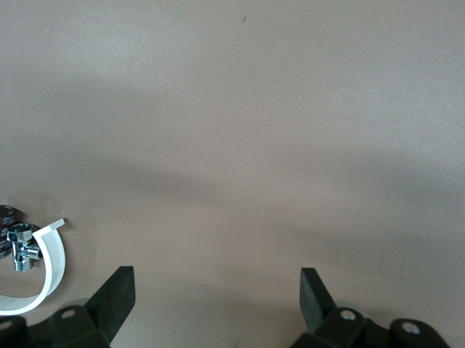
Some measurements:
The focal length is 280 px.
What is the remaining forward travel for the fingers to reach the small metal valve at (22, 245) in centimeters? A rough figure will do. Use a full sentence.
The forward offset of the small metal valve at (22, 245) from the gripper's fingertips along the gripper's pointing direction is 17 centimeters.

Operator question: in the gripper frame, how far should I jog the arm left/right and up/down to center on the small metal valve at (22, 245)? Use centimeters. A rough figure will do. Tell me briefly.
It's 24 centimeters to the left and 3 centimeters down.

